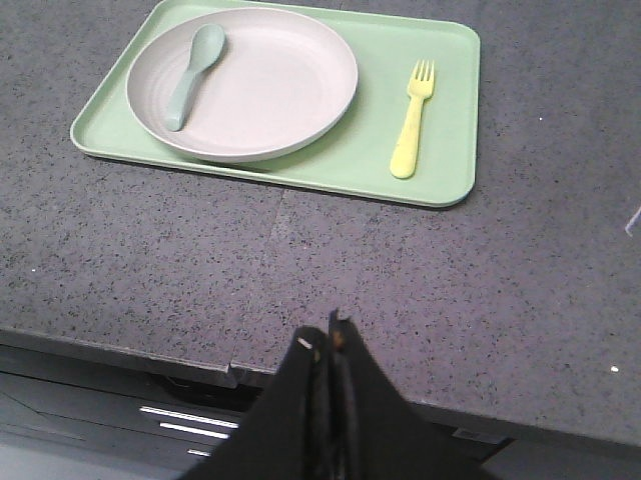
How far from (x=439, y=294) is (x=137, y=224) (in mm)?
256

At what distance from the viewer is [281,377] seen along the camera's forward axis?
0.088 metres

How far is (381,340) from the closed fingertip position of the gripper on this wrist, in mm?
249

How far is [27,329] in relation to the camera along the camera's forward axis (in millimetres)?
367

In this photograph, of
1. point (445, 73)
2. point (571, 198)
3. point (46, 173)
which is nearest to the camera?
point (571, 198)

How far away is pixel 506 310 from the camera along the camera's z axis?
0.368m

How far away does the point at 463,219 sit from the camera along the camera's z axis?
1.366 feet

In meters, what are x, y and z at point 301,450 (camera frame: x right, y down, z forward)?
(-0.002, 0.030, 0.067)

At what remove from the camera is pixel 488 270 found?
0.388 meters

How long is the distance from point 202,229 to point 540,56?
1.335ft

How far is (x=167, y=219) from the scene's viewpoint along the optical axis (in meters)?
0.424

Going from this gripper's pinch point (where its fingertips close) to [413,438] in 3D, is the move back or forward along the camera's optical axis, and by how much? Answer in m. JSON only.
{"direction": "back", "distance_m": 0.047}

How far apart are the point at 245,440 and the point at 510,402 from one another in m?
0.306

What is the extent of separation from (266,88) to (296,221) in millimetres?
172

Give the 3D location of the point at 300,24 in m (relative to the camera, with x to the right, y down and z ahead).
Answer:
(-0.018, -0.223, 0.541)

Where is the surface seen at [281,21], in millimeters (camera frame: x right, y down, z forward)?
(-39, -229, 548)

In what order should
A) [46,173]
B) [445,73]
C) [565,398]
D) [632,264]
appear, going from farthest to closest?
[445,73], [46,173], [632,264], [565,398]

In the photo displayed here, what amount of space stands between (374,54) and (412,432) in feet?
1.725

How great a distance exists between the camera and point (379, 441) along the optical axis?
69mm

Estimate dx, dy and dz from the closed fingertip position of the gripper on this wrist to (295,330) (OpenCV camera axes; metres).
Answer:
(-0.019, 0.043, 0.243)

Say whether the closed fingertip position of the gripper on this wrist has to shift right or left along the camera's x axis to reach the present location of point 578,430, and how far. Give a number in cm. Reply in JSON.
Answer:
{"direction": "right", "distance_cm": 16.4}

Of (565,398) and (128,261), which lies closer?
(565,398)

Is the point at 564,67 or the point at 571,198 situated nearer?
the point at 571,198

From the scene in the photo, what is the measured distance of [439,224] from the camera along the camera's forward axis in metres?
0.414

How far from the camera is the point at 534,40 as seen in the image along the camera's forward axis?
0.557 metres

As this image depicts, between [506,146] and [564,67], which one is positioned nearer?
[506,146]

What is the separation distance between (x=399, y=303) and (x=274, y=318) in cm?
9.4
